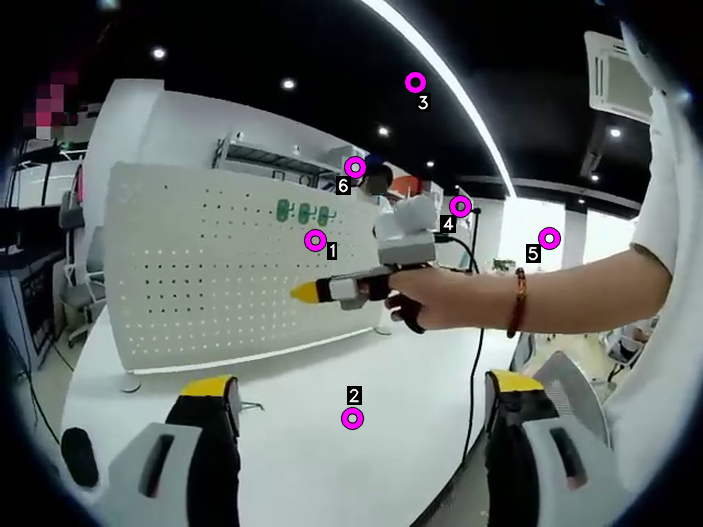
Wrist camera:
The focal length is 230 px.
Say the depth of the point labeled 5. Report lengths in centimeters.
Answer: 391.0
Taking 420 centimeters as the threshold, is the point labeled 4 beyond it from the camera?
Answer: No.
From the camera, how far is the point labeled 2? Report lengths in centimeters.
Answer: 32.2
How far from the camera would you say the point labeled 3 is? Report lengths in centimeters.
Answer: 204.1
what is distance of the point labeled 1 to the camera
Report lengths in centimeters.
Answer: 50.0
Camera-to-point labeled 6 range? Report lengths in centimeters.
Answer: 301.1
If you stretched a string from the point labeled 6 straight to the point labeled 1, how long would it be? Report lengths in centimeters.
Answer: 284.7
